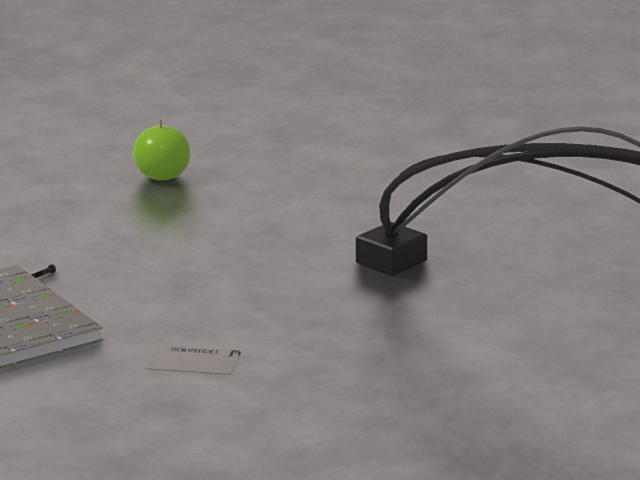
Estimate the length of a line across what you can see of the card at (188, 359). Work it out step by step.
Real size ≈ 8.6 cm
Endpoints: (151, 357), (236, 362)
Apparent size = √((236 − 151)² + (362 − 357)²) = 85 px
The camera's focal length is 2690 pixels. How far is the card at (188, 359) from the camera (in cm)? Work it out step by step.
Depth = focal length × real size ÷ apparent size = 2690 × 8.6 ÷ 85 = 272.2 cm
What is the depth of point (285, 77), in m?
3.424
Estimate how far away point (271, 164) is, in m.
3.146
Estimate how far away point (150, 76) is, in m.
3.432
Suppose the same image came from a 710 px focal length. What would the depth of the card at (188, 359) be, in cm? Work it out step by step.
Depth = focal length × real size ÷ apparent size = 710 × 8.6 ÷ 85 = 71.8 cm
